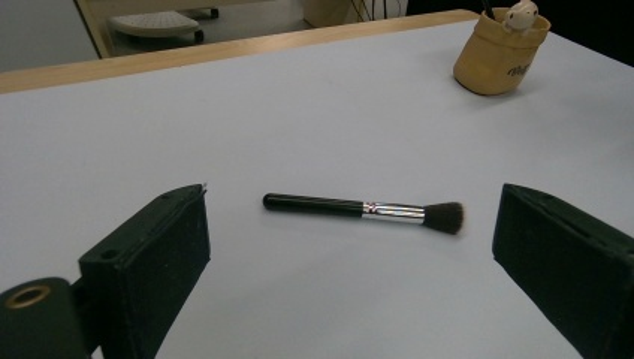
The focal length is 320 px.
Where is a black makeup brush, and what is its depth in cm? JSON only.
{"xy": [441, 216], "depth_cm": 23.5}
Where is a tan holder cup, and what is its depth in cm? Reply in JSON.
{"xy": [498, 53], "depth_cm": 35.1}
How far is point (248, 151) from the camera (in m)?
0.287
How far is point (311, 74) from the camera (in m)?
0.392
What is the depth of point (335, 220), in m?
0.242
